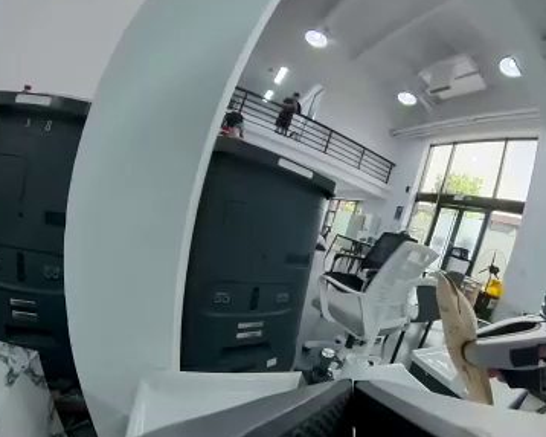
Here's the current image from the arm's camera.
Give the depth of the spot at pixel x=177, y=129 relative to the camera.
About 38.9 cm

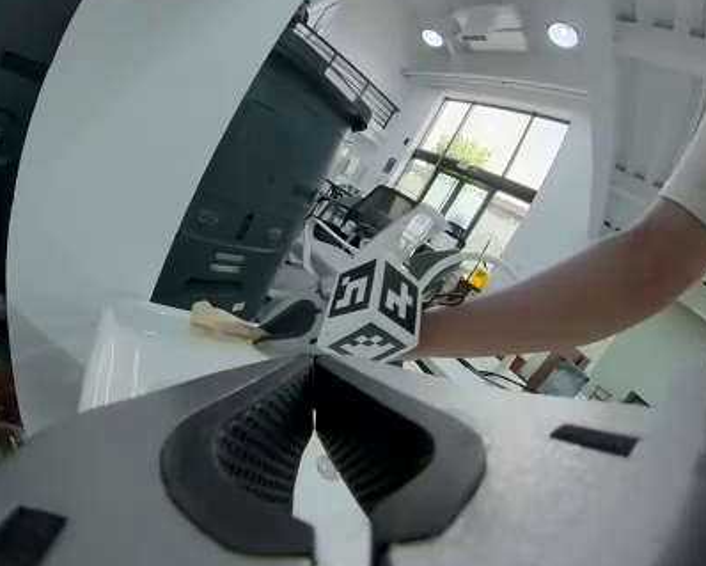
Give the depth of the spot at pixel x=382, y=31 relative to the camera.
About 450.0 cm

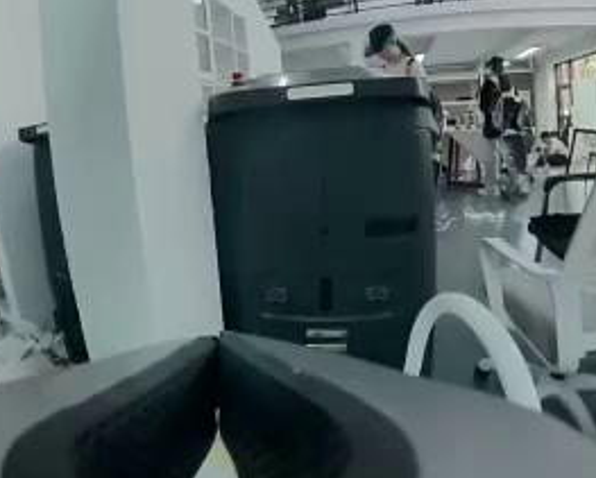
Give the depth of the spot at pixel x=390, y=343 relative to the camera.
About 86.4 cm

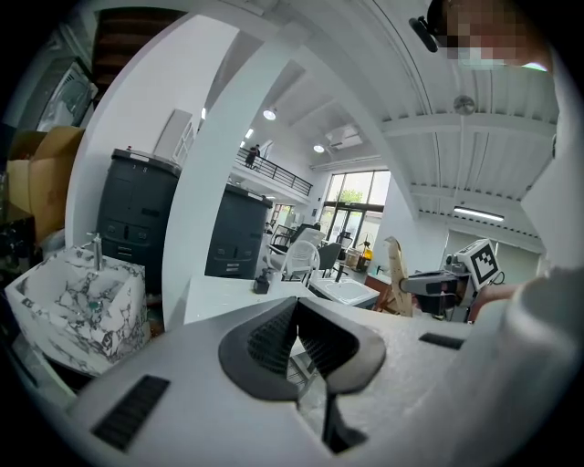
Give the depth of the spot at pixel x=280, y=210 relative to the camera.
About 731.7 cm

